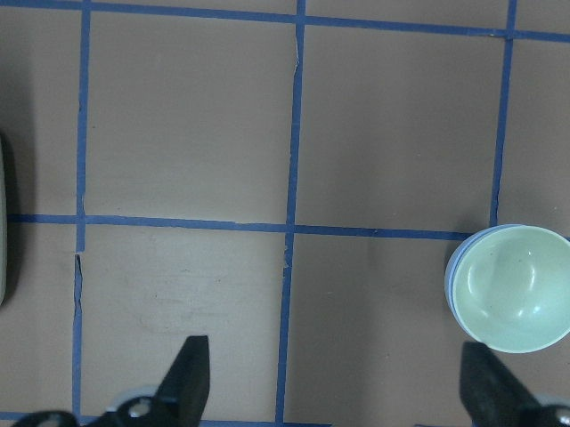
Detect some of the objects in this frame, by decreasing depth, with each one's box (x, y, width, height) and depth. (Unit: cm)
white object: [106, 385, 52, 27]; 49.4 cm
light green bowl: [452, 226, 118, 127]; 48.4 cm

